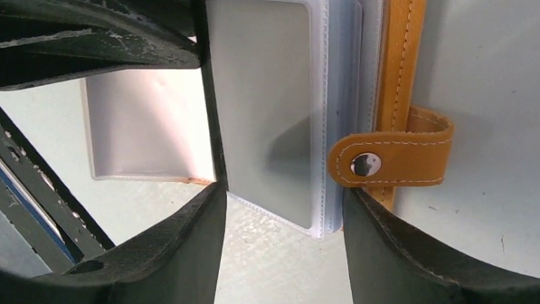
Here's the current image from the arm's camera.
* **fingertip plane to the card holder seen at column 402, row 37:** 21 millimetres
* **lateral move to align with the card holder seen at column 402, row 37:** Right by 37 millimetres
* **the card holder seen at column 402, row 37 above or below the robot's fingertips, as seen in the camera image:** Above
